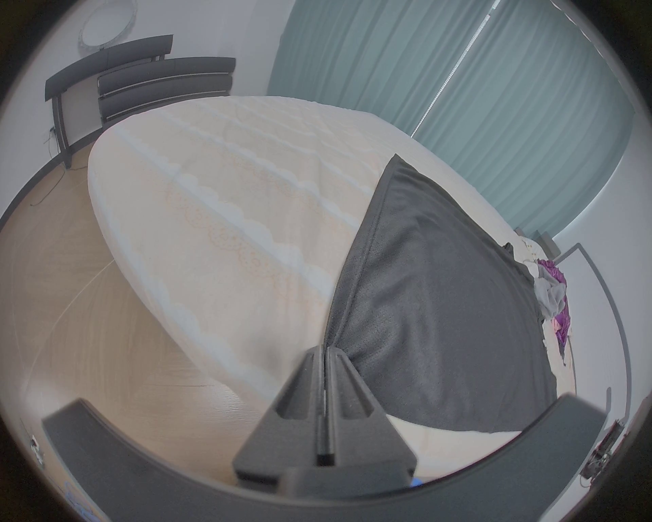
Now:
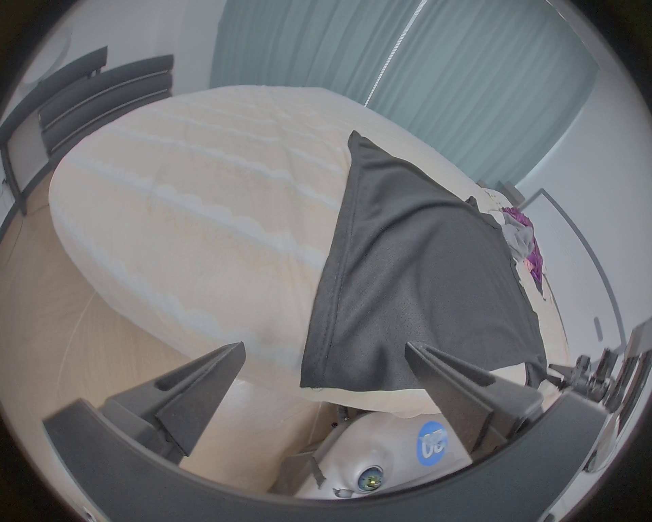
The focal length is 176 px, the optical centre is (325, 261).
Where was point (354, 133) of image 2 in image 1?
[395, 156]
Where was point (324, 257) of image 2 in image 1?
[331, 281]
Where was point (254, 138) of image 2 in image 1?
[291, 147]
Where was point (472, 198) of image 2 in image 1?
[509, 244]
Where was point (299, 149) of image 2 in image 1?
[334, 165]
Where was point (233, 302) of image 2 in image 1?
[218, 307]
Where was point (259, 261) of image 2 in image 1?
[257, 270]
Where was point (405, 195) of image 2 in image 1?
[438, 230]
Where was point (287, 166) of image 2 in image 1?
[316, 179]
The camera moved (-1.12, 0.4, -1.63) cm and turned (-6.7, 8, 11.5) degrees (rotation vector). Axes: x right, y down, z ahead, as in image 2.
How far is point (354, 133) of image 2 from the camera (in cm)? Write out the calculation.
Same point in image 1: (395, 156)
Lens distortion: too large to triangulate
Estimated depth ≈ 32.2 cm
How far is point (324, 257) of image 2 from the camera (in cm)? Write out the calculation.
Same point in image 1: (331, 281)
Lens distortion: small
With the camera's turn undone = (331, 281) rotated by (6.7, -8, -11.5) degrees = (308, 261)
Parallax in x = 308 - 324 = -16 px
Pixels from centre = 308 - 325 = -17 px
Depth = (focal length × move right - pixels from centre × move ahead) / parallax = (176 × (-1.12) - (-17) × (-1.63)) / (-16) = (-197.12 - 27.71) / (-16) = -224.83 / (-16) = 14.1 cm
